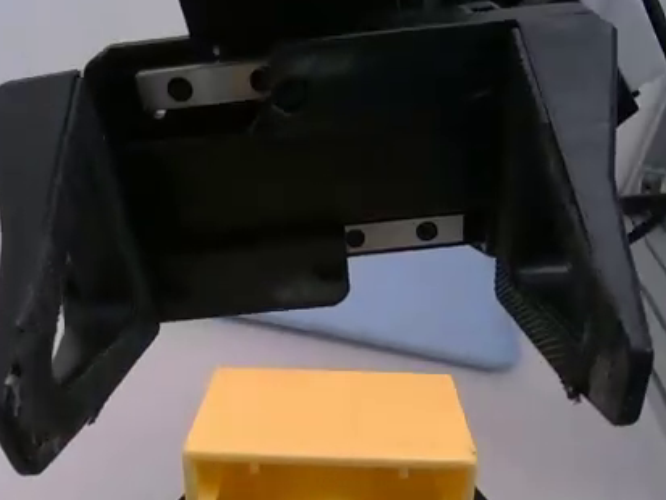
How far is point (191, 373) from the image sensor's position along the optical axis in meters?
0.482

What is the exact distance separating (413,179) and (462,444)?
94mm

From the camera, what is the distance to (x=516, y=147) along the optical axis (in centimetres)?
12.9

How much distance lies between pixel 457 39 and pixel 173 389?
1.276 feet

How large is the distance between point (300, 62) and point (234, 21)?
0.080ft

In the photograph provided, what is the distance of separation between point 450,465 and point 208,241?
10.6cm

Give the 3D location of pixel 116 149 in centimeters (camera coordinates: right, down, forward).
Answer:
(-5.0, -2.3, 14.7)

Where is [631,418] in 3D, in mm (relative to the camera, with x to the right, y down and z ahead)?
(42, 24, 87)

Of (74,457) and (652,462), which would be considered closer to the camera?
(74,457)

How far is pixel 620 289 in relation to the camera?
8.8cm

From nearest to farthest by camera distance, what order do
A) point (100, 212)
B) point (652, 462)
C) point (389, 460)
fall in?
point (389, 460)
point (100, 212)
point (652, 462)

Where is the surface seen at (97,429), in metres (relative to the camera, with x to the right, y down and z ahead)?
(-0.160, 0.122, 0.418)

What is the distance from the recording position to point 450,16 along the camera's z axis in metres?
0.141

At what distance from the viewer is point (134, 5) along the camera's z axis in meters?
0.847

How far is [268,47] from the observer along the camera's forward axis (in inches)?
5.84

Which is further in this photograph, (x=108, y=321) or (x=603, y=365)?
(x=108, y=321)

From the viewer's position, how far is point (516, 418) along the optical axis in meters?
0.496

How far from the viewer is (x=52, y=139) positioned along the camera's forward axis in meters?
0.117

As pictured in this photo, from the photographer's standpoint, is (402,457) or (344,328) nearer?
(402,457)

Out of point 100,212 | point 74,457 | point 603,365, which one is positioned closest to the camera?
point 603,365

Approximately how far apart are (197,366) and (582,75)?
42.1cm

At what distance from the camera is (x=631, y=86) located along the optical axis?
0.237 metres

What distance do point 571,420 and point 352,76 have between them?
17.65 inches
